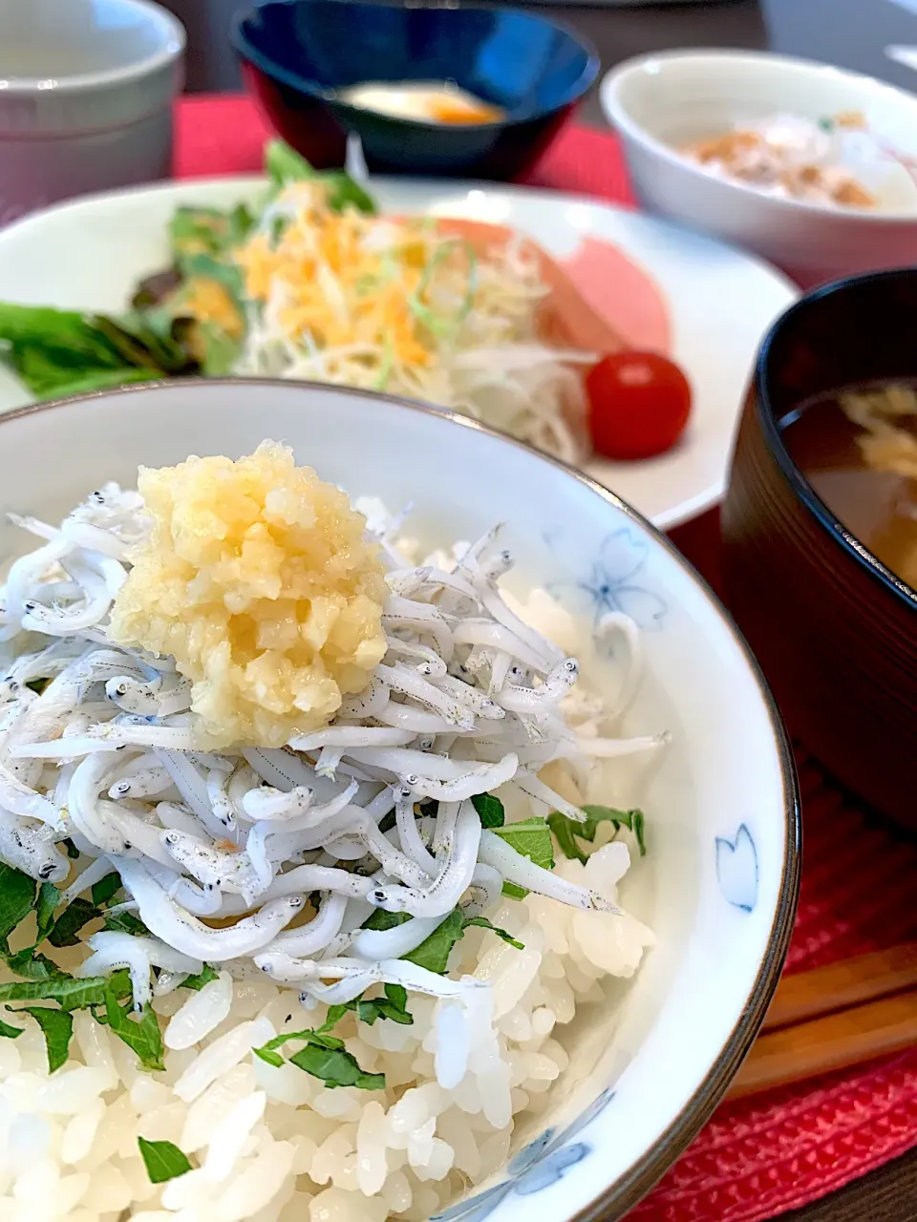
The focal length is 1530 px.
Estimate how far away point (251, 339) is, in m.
0.357
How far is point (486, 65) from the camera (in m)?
0.453
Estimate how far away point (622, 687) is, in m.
0.257
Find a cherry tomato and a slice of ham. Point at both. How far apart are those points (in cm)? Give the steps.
Cherry tomato: at (636, 405), depth ≈ 33.7 cm
Slice of ham: at (562, 297), depth ≈ 37.3 cm
Gap in the image plane ≈ 3.4 cm
Depth gap = 37.3 - 33.7 = 3.6 cm
Distance = √(gap in the image plane² + depth gap²) = √(3.4² + 3.6²) = 5.0 cm
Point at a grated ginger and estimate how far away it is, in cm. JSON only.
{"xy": [253, 593], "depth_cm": 21.8}
